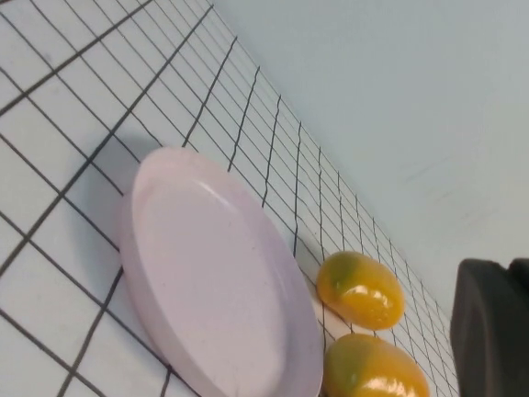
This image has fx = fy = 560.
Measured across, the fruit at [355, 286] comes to 0.056m.
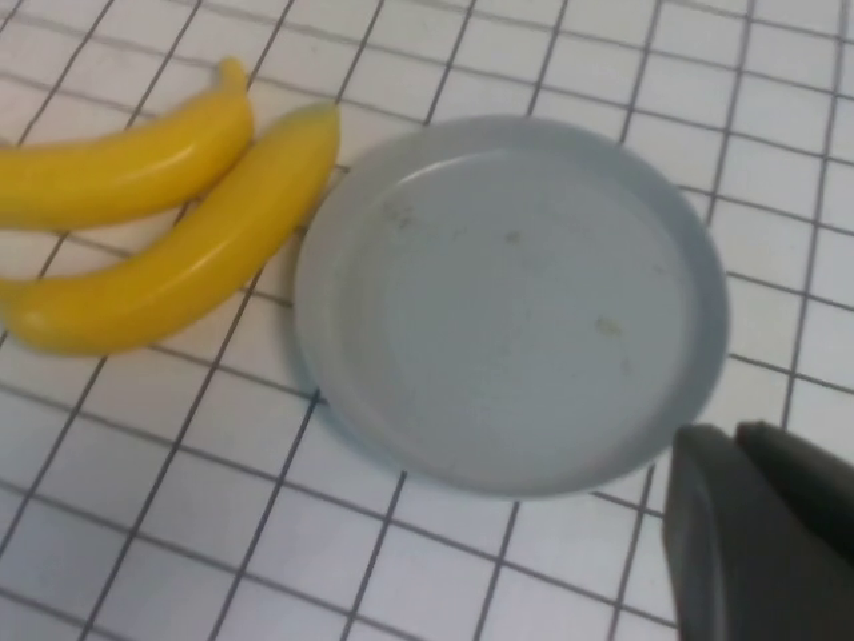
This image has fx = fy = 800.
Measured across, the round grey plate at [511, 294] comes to 0.179m.
